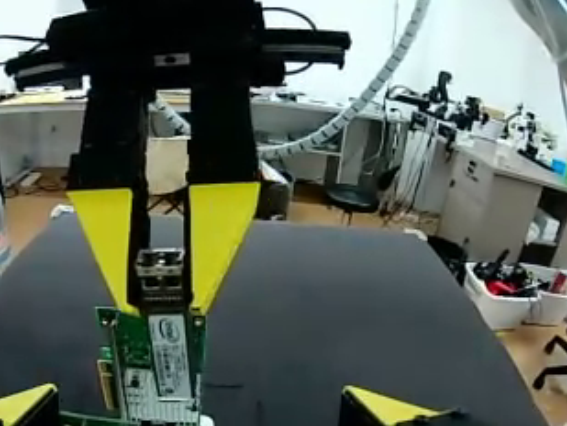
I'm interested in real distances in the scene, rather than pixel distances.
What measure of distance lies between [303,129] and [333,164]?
1.111 ft

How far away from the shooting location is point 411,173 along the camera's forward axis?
279.7cm

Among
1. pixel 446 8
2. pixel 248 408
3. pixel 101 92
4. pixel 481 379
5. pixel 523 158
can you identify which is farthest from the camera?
pixel 446 8

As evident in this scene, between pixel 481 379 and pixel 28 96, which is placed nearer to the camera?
pixel 481 379

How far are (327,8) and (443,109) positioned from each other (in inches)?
52.18

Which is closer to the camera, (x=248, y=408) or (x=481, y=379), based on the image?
(x=248, y=408)

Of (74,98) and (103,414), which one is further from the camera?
(74,98)

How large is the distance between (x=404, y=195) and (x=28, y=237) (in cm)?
264.5

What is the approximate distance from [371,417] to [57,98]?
2852 millimetres

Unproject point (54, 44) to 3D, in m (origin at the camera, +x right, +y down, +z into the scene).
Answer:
(-0.086, -0.070, 0.124)

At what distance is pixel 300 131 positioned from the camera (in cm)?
286.7

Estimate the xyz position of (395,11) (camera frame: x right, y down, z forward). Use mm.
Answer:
(951, -1567, 2670)

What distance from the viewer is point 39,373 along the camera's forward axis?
11.56 inches

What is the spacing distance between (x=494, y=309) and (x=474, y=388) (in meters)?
1.558

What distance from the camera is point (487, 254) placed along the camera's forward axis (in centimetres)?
187.3

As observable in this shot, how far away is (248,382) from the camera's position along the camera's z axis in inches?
13.58

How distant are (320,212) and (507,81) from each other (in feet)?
6.653

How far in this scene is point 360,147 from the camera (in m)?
2.872

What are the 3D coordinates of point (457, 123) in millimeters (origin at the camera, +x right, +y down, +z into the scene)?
(998, -506, 1985)

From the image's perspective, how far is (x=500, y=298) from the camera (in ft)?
5.373

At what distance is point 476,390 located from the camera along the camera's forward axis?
370 millimetres

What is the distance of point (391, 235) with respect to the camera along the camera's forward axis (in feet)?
2.305

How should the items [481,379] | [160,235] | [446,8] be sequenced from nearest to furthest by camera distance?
[481,379]
[160,235]
[446,8]
